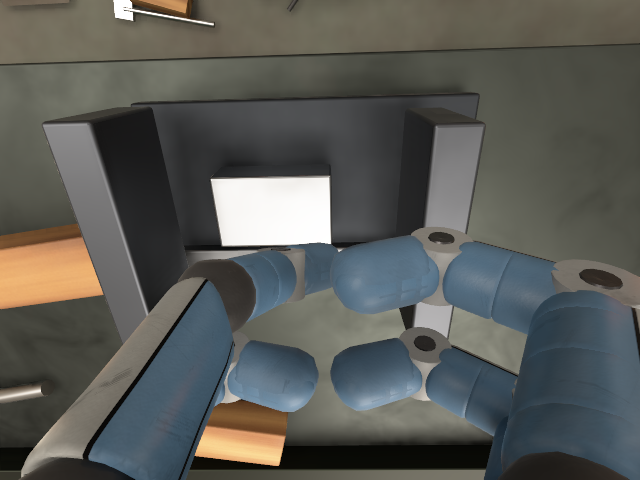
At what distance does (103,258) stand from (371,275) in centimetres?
15.1

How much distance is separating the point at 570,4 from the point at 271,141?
3.717 feet

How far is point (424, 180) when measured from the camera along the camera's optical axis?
15.9 centimetres

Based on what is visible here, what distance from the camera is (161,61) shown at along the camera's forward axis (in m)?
0.227

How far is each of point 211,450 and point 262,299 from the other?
342mm

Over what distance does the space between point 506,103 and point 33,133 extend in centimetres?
33.2

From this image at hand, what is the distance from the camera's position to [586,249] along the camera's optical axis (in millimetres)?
285

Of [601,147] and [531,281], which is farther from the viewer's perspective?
[601,147]

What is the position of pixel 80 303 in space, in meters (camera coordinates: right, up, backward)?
(-0.217, -0.058, -0.315)

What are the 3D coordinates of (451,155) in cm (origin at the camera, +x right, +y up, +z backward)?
(5.6, 3.6, -14.9)

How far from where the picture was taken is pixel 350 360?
0.103 m

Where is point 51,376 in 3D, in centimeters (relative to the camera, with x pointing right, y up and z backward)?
(-27.5, -14.0, -35.7)

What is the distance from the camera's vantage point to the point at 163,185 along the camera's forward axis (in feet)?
0.685

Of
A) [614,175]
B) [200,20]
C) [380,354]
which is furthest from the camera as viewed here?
[200,20]

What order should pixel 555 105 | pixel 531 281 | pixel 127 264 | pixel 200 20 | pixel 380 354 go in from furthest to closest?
pixel 200 20 → pixel 555 105 → pixel 127 264 → pixel 380 354 → pixel 531 281

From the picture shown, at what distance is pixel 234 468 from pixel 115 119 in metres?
0.375

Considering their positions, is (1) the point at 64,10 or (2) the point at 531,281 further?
(1) the point at 64,10

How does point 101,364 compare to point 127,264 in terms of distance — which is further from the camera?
point 101,364

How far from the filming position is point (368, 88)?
0.233 meters

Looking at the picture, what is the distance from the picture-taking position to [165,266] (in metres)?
0.209

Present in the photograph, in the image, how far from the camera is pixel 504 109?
23.8 cm

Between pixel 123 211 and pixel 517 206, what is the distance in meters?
0.267

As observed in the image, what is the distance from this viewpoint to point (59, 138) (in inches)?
5.82
